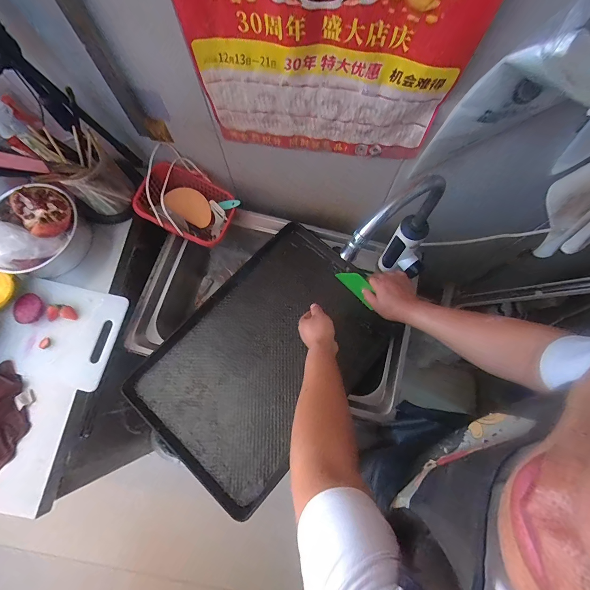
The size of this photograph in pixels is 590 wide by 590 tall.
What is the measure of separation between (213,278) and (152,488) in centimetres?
95.8

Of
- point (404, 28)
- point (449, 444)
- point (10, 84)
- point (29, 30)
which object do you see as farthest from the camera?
point (10, 84)

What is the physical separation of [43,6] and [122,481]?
1462 mm

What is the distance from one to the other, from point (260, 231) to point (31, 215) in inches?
20.43

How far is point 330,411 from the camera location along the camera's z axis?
0.432 metres

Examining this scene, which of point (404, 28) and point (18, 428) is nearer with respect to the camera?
point (404, 28)

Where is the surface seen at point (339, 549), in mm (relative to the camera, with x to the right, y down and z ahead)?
(37, 211, 254)

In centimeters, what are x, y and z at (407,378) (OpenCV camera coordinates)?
(51.1, 37.9, 138.5)

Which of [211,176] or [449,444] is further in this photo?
[211,176]

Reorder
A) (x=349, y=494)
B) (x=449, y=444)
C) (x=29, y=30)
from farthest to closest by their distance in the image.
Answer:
(x=29, y=30) > (x=449, y=444) > (x=349, y=494)

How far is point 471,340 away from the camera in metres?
0.532

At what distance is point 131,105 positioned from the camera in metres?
0.619

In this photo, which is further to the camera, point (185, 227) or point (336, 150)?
point (185, 227)

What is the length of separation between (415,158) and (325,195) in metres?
0.238

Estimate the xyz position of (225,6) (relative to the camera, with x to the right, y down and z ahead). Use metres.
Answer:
(-0.097, -0.401, 0.425)

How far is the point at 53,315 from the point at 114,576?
119.8 centimetres

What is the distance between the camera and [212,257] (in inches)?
38.09

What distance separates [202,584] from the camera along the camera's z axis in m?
1.212

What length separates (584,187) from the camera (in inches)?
22.89

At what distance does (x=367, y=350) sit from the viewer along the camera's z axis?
754mm

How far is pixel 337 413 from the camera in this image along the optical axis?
43.1 centimetres

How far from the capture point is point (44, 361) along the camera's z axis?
654 millimetres

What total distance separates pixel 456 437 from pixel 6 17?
889mm
